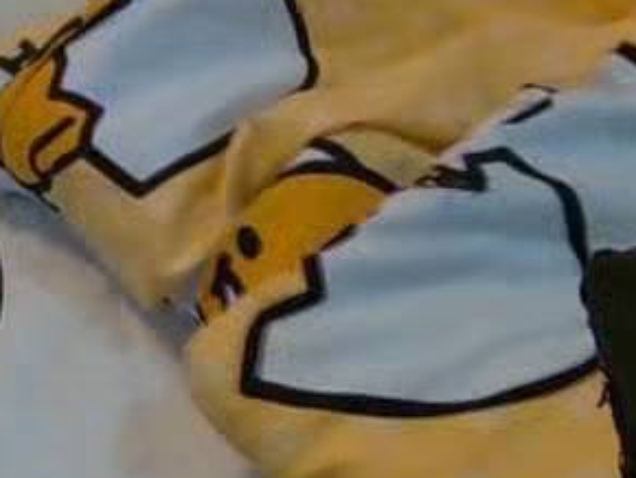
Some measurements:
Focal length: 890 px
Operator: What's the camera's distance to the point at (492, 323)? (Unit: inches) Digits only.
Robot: 10.2
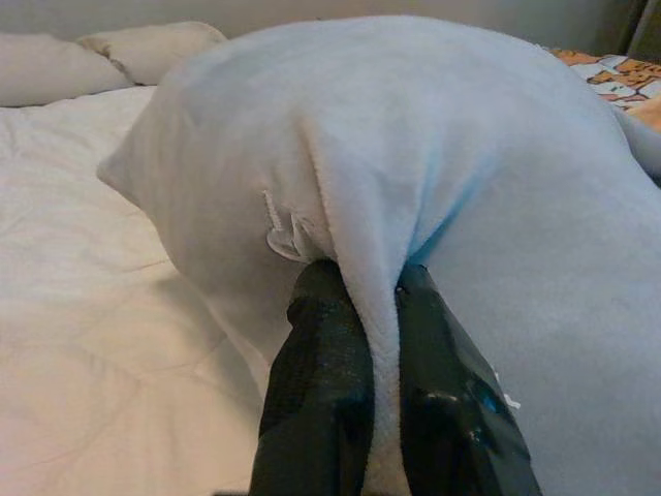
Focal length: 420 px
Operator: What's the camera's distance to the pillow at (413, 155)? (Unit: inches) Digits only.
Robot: 3.8
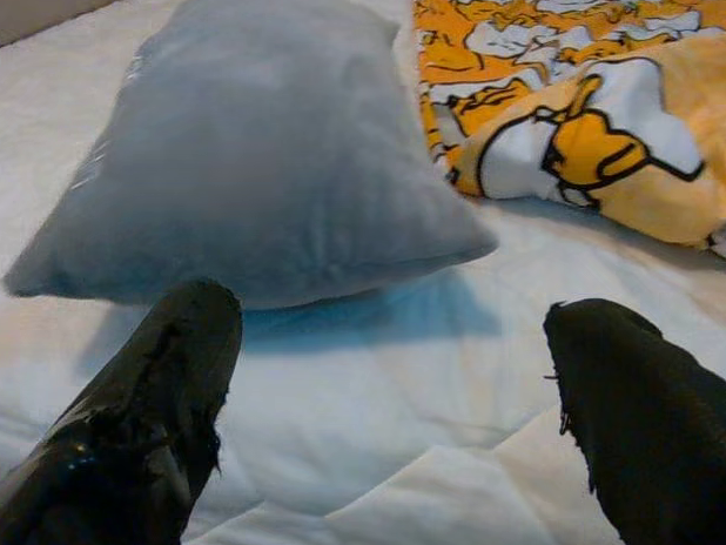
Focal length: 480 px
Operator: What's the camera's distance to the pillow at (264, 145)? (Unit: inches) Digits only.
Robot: 9.8
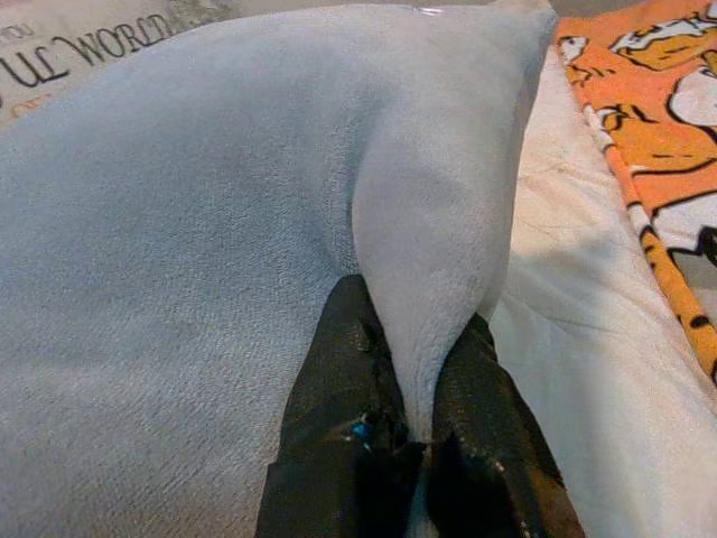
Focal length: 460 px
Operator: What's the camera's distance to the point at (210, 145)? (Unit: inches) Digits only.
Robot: 4.5
